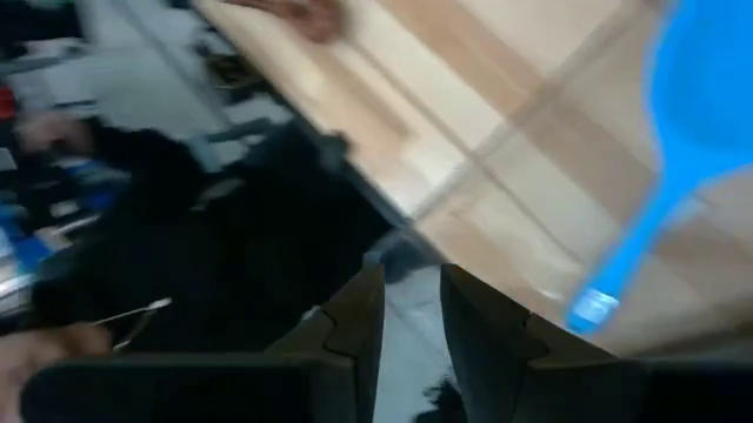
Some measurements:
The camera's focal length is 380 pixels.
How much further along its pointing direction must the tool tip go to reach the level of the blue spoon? 9.1 cm.
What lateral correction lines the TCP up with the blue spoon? Right by 13.9 cm.
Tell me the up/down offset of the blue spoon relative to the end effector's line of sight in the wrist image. Up by 5.3 cm.
